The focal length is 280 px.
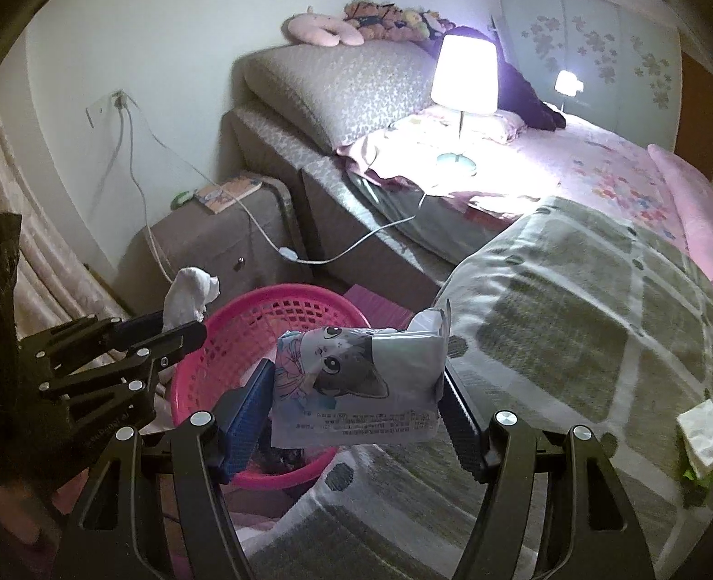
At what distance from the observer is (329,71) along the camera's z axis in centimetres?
74.6

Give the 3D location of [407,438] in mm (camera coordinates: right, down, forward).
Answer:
(20, 57, 97)

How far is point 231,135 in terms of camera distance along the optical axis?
89.3cm

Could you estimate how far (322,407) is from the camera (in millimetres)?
99

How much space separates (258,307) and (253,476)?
0.184 meters

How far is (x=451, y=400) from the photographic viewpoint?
88mm

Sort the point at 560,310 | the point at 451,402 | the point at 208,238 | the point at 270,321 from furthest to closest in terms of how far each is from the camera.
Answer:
the point at 208,238 > the point at 270,321 > the point at 560,310 > the point at 451,402

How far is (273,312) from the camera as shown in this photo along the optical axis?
313mm

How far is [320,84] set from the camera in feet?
2.377

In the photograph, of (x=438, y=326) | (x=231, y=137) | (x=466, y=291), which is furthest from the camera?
(x=231, y=137)

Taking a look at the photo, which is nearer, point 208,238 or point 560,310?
point 560,310

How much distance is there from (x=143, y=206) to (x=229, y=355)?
86.3 centimetres

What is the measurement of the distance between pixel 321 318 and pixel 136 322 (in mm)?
194

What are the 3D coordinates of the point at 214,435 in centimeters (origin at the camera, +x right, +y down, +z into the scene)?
(-4.0, 4.1, 6.5)

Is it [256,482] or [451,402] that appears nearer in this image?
[451,402]

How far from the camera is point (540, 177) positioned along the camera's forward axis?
59.9 cm

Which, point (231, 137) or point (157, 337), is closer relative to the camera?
point (157, 337)

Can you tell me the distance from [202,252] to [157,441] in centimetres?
75.9

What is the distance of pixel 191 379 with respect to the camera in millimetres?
250

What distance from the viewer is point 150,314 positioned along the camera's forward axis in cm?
15.1

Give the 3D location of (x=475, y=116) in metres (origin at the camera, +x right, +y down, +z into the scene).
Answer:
(0.441, -0.643, 0.838)

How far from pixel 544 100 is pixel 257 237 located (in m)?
3.331

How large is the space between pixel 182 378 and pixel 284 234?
69.5cm
